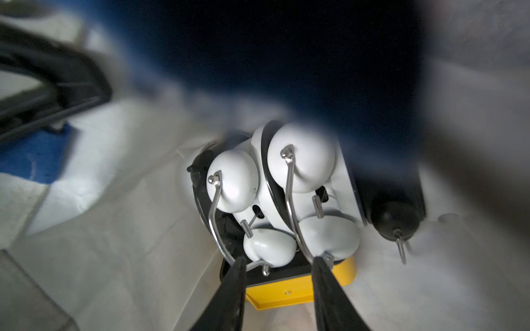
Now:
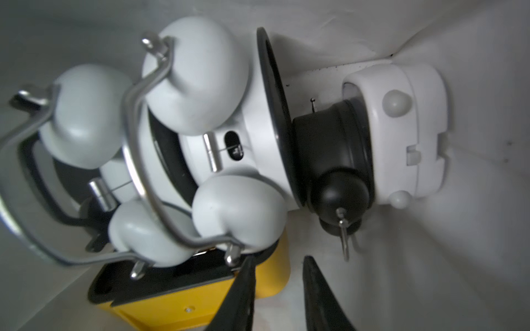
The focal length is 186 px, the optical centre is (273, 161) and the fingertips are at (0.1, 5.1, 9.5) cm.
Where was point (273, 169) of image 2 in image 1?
[351, 209]
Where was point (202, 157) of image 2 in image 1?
[301, 203]
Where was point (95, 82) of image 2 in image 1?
[239, 166]
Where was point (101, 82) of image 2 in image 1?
[242, 166]
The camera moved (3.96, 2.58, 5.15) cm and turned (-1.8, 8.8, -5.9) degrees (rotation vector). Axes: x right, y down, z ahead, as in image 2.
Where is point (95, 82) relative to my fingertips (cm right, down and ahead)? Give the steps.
Match in image 1: (239, 166)
Lens distortion: small
With the camera's turn undone = (239, 166) rotated by (1.8, -8.8, 5.9) degrees = (208, 155)
Disparity in x = 208 - 95 = 113 px
Pixels from centre = 208 - 273 = -65 px
Depth = (focal length * move right - pixels from centre * move ahead) / disparity = (186 * 3.96 - (-65) * 5.15) / 113 = (736.56 - (-334.75)) / 113 = 1071.31 / 113 = 9.5 cm
Right of the camera ~ -9.1 cm
Down from the camera ~ -3.7 cm
From the fingertips = (right, down, depth) - fingertips = (-9.1, -3.7, 9.5) - (0.1, 5.1, 9.5) = (-9.2, -8.8, 0.0) cm
Between the fingers? no
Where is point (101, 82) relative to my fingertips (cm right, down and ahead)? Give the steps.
Match in image 1: (242, 166)
Lens distortion: small
With the camera's turn undone = (242, 166) rotated by (1.8, -8.8, 5.9) degrees = (212, 155)
Disparity in x = 212 - 101 = 111 px
Pixels from centre = 212 - 273 = -61 px
Depth = (focal length * move right - pixels from centre * move ahead) / disparity = (186 * 3.96 - (-61) * 5.15) / 111 = (736.56 - (-314.15)) / 111 = 1050.71 / 111 = 9.5 cm
Right of the camera ~ -8.8 cm
Down from the camera ~ -3.7 cm
From the fingertips = (right, down, depth) - fingertips = (-8.8, -3.7, 9.5) - (0.1, 5.1, 9.5) = (-8.9, -8.8, 0.0) cm
Between the fingers? no
